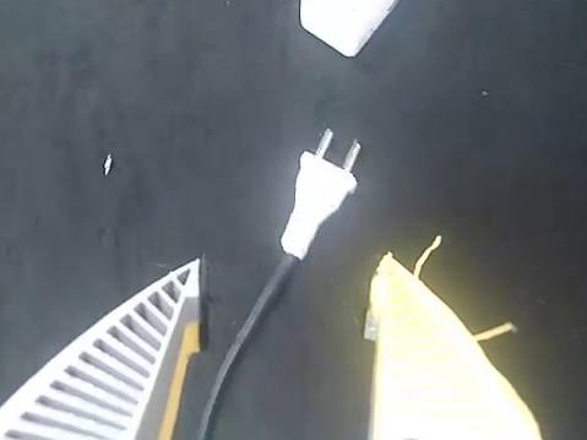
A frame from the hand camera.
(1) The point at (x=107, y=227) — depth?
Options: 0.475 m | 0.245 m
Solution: 0.245 m
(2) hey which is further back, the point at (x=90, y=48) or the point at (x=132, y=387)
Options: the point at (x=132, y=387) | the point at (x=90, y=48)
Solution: the point at (x=90, y=48)
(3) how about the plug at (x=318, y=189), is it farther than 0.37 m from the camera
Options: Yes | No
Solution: No
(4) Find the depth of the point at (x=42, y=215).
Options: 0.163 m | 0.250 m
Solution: 0.250 m
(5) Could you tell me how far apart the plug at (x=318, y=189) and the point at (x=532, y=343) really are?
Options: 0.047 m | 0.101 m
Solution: 0.101 m
